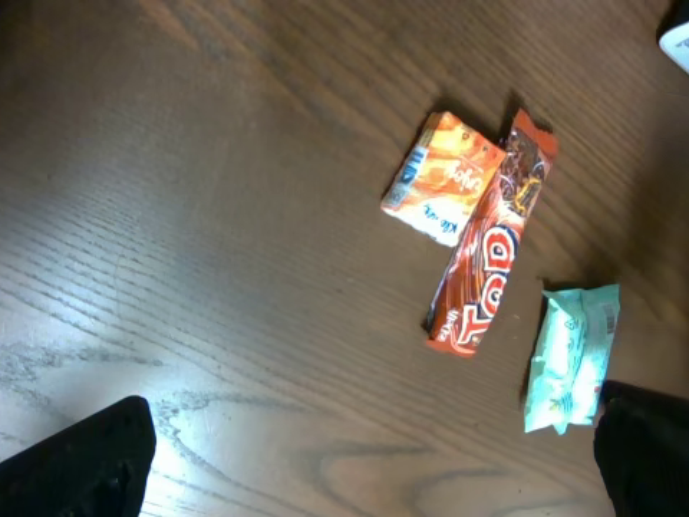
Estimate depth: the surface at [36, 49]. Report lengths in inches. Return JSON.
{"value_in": 9.9}
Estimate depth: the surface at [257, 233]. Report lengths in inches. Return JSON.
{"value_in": 11.9}
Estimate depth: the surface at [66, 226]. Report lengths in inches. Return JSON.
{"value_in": 10.8}
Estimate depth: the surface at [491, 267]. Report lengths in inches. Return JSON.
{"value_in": 12.6}
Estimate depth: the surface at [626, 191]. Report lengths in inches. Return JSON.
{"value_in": 14.4}
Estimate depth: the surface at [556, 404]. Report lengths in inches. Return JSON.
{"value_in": 15.1}
